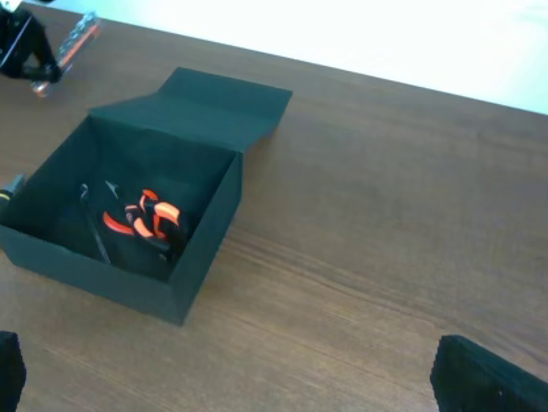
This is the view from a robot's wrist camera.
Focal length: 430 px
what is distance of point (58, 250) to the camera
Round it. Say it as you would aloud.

thirty-eight centimetres

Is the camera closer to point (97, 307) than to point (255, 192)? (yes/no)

yes

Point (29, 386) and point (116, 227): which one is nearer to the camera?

point (29, 386)

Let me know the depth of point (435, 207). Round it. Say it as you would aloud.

fifty-five centimetres

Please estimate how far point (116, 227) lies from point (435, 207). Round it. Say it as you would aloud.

thirty-nine centimetres

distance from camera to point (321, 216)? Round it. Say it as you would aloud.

fifty-three centimetres

